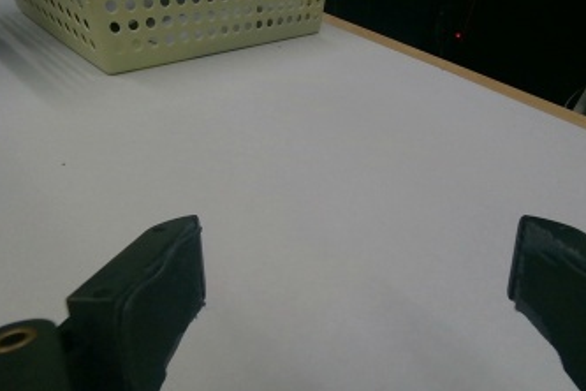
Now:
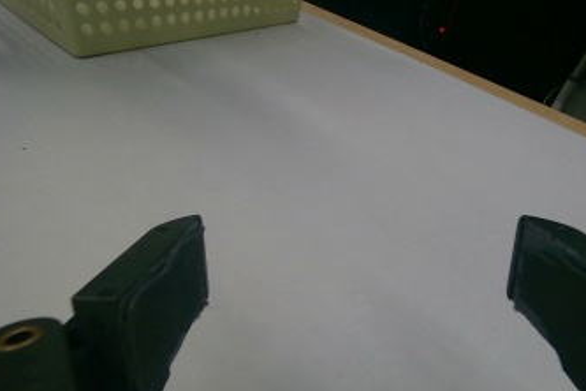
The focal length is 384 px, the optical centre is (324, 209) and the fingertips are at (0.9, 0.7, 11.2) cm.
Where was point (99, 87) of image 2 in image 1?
[130, 101]
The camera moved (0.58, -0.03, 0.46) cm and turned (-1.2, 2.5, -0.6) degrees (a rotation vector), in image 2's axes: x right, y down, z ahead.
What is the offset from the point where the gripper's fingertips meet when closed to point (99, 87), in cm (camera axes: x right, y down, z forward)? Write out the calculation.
Same point in image 1: (130, 101)
Lens distortion: small, but there's too little parallax to triangulate reliably
Depth ~ 28.3 cm
Right of the camera ~ -16.8 cm
Down from the camera ~ -9.1 cm
From the fingertips = (right, down, depth) - fingertips = (-16.8, -9.1, 28.3) - (0.9, 0.7, 11.2) = (-17.7, -9.8, 17.1) cm
Between the fingers? no
